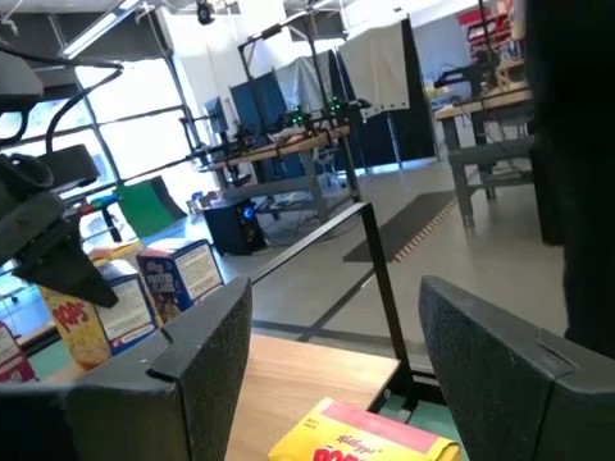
The picture puts the spot at (310,151) at a depth of 11 feet.
The picture puts the spot at (36,90) at a depth of 1 foot.
The picture puts the spot at (195,48) at a depth of 15 feet.
The picture puts the spot at (393,252) at a depth of 9 feet.
The picture puts the spot at (258,256) at a depth of 11 feet.
Comparing how far the spot at (49,310) and the spot at (340,360) are from the camera, the nearer is the spot at (340,360).
